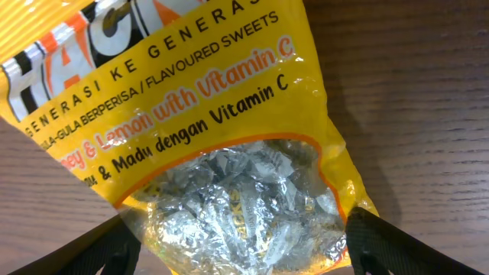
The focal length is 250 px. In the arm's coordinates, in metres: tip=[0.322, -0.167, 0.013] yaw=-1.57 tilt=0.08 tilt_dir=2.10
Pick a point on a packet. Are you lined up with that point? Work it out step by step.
Packet: pixel (162, 91)
Where the gripper would land: (241, 227)
Offset right in the picture ~ -0.023 m
Offset up in the picture ~ 0.054 m
Picture right, in the arm's axes = (cos(yaw), sin(yaw)) = (cos(-1.57), sin(-1.57)) = (0.001, -1.000)
Picture up, in the arm's axes = (-sin(yaw), cos(yaw)) = (1.000, 0.001)
Move = offset right * picture right + offset up * picture up = -0.023 * (0.001, -1.000) + 0.054 * (1.000, 0.001) = (0.054, 0.023) m
New position = tip + move = (0.322, -0.167) + (0.054, 0.023) = (0.376, -0.144) m
Length of the move = sqrt(0.054**2 + 0.023**2) = 0.059 m
Lined up (within 0.02 m)? 0.059 >= 0.02, so no
